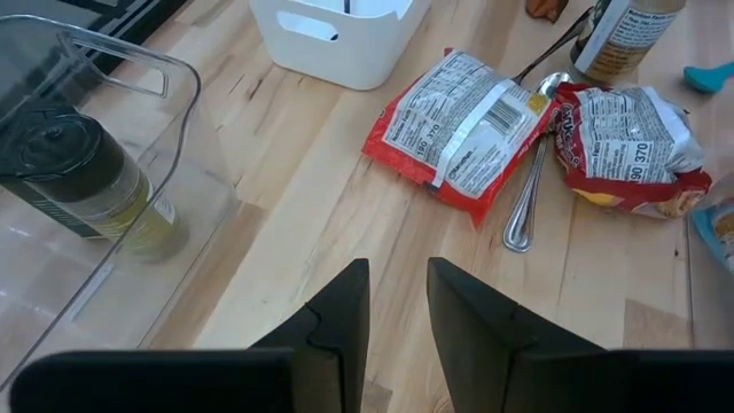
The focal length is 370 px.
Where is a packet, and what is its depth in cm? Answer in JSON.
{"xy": [454, 132], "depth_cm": 27.4}
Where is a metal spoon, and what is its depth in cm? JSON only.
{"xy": [518, 230], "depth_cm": 28.2}
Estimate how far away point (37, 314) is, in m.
0.252
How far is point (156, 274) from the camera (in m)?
0.266
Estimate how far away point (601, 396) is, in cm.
3.9
